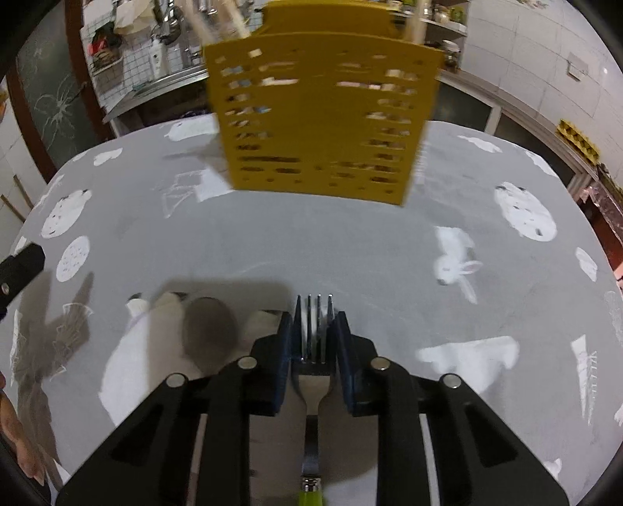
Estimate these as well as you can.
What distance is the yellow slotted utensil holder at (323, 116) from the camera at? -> 13.9 centimetres
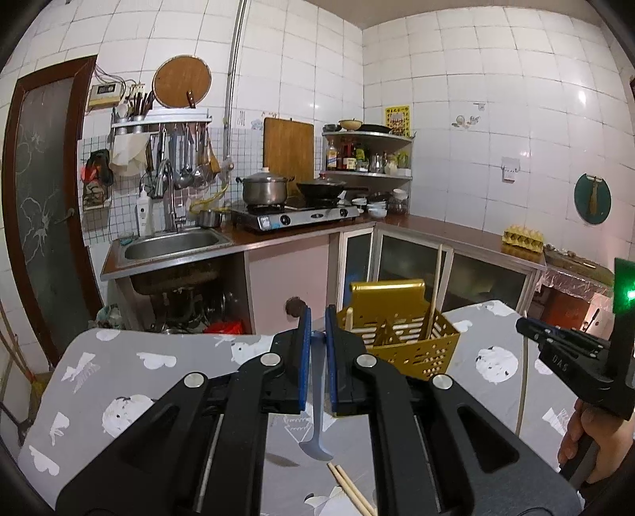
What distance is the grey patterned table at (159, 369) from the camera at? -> 30.9 centimetres
